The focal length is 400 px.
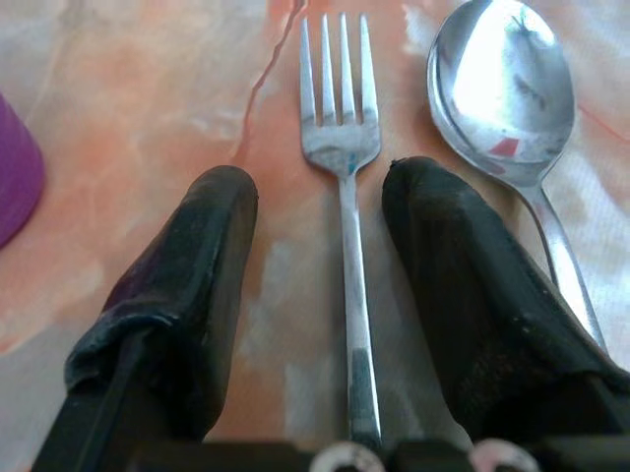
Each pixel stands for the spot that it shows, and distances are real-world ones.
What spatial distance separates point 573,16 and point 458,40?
0.066m

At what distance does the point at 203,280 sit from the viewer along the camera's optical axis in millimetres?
61

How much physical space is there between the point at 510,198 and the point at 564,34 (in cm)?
7.5

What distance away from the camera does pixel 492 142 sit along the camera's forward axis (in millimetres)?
104

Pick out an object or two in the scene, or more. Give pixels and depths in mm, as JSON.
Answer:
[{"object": "fork", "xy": [345, 196], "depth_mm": 104}, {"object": "spoon", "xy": [502, 88], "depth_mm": 105}]

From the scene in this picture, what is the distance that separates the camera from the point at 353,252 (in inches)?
3.71

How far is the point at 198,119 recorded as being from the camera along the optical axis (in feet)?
0.420

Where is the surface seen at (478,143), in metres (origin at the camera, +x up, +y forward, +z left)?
(0.023, 0.104, -0.043)

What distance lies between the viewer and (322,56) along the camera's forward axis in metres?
0.134

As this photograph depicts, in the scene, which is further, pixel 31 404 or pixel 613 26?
pixel 613 26

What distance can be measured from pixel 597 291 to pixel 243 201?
8.4cm

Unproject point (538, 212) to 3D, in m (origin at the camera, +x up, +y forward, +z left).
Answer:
(0.005, 0.099, -0.056)

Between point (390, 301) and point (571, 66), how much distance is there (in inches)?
4.09

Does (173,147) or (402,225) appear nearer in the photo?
(402,225)

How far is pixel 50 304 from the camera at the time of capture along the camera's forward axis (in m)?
0.099

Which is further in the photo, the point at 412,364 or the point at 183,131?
the point at 183,131

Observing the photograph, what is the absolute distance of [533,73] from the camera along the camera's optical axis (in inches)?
4.14

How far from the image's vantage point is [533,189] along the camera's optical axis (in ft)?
0.333
